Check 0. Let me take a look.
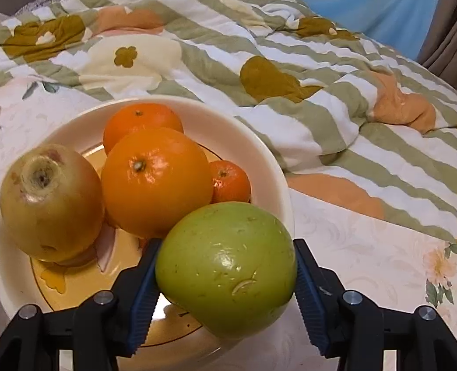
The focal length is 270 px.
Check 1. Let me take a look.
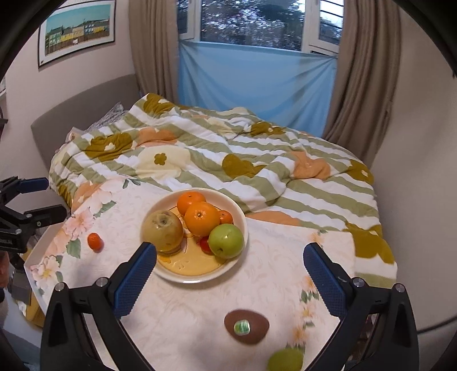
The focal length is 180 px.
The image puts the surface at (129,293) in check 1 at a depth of 66 mm.
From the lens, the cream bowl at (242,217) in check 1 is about 319 mm away.
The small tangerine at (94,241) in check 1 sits 268 mm from the camera.
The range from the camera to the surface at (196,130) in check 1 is 916 mm.
